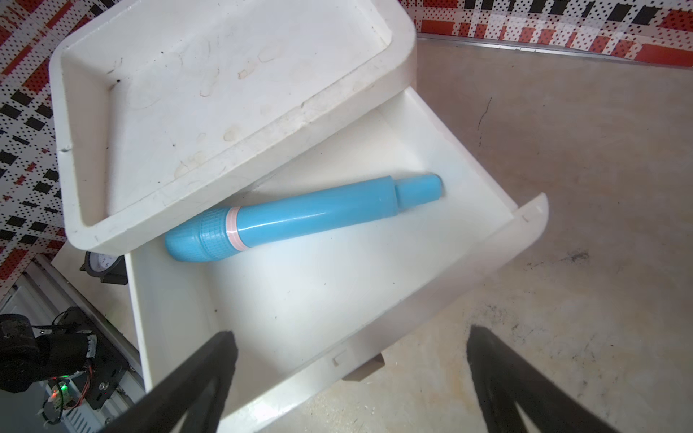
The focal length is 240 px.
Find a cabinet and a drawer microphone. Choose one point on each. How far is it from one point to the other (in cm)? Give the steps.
Cabinet: at (225, 75), depth ≈ 20.5 cm
Drawer microphone: at (310, 214), depth ≈ 19.6 cm
Difference across the image ≈ 13.2 cm
Depth difference = 20.5 - 19.6 = 0.9 cm
Total distance = √(difference across the image² + depth difference²) = √(13.2² + 0.9²) = 13.2 cm
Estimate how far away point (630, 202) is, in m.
0.31
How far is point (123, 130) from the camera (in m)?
0.21
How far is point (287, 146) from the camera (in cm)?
16.4
